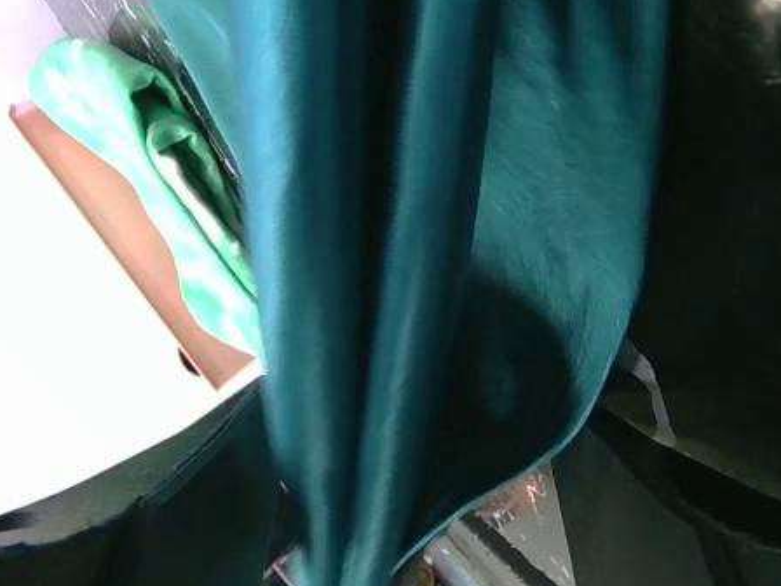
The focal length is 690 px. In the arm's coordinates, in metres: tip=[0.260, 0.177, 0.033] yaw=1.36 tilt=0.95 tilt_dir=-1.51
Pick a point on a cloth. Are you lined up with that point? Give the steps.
Cloth: at (427, 194)
Spot straight below the gripper: (503, 328)
Error right in the image: about 0.003 m
Error up in the image: about 0.073 m
Image right, in the arm's axes = (cos(yaw), sin(yaw)) = (cos(1.36), sin(1.36)) = (0.209, 0.978)
Image up, in the arm's axes = (-sin(yaw), cos(yaw)) = (-0.978, 0.209)
Move = error right * image right + error up * image up = 0.003 * (0.209, 0.978) + 0.073 * (-0.978, 0.209) = (-0.071, 0.018) m
New position = tip + move = (0.260, 0.177) + (-0.071, 0.018) = (0.189, 0.195) m
Length of the move = sqrt((-0.071)^2 + 0.018^2) = 0.073 m
Lined up (within 0.02 m)? 0.073 >= 0.02, so no
